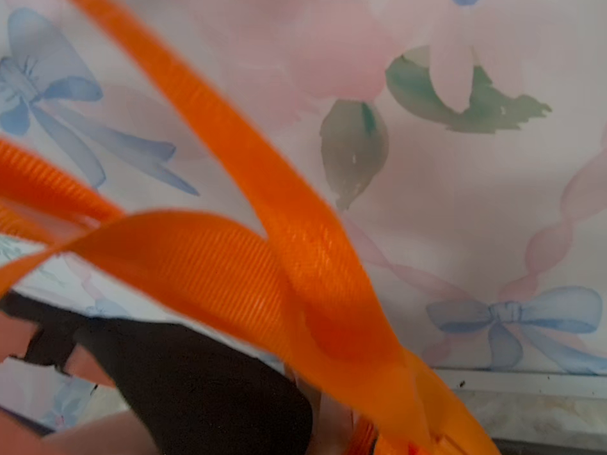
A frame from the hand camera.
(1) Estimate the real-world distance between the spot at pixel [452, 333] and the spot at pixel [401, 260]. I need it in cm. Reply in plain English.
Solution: Between the spot at pixel [452, 333] and the spot at pixel [401, 260], the distance is 10.3 cm.
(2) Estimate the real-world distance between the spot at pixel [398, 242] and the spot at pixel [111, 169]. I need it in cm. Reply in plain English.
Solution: Between the spot at pixel [398, 242] and the spot at pixel [111, 169], the distance is 24.9 cm.
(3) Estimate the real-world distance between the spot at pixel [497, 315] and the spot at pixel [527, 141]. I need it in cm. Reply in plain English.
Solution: Between the spot at pixel [497, 315] and the spot at pixel [527, 141], the distance is 16.9 cm.
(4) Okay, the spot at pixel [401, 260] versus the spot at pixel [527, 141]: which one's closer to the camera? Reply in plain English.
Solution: Out of the spot at pixel [401, 260] and the spot at pixel [527, 141], closest to the camera is the spot at pixel [527, 141].
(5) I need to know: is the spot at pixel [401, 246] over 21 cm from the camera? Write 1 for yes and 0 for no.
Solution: 1
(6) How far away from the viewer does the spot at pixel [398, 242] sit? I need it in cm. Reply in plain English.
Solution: The distance between the lens and the spot at pixel [398, 242] is 33.1 cm.
